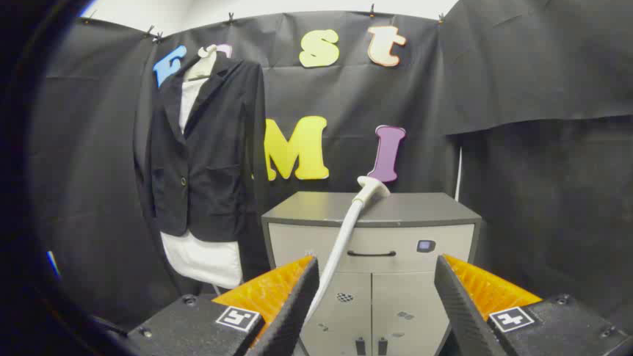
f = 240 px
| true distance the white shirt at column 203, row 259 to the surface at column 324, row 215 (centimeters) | 43 |
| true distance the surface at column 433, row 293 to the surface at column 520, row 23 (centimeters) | 88 |
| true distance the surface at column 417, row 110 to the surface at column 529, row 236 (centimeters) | 76 |
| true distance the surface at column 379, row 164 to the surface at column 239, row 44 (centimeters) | 108 |
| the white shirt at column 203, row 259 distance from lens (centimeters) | 63 |
